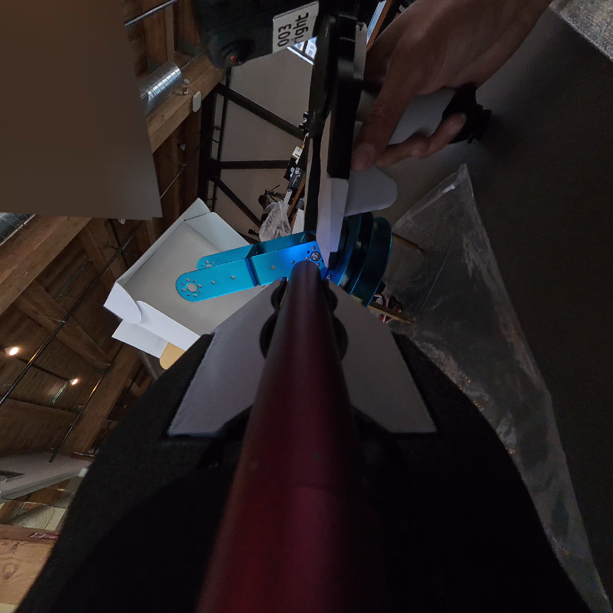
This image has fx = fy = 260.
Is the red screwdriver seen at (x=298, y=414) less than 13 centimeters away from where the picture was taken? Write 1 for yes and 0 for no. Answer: 1
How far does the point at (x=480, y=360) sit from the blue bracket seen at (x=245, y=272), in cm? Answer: About 16.9 centimeters, straight-line.
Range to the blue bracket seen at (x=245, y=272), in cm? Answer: Its depth is about 20.6 centimeters.
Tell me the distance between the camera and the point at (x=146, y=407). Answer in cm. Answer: I'd estimate 6.8 centimeters.
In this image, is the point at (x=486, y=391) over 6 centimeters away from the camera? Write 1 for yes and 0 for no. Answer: 1
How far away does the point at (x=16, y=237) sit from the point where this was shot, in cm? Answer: It's 236.3 centimeters away.
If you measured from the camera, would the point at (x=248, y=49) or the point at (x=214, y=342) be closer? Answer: The point at (x=214, y=342) is closest.
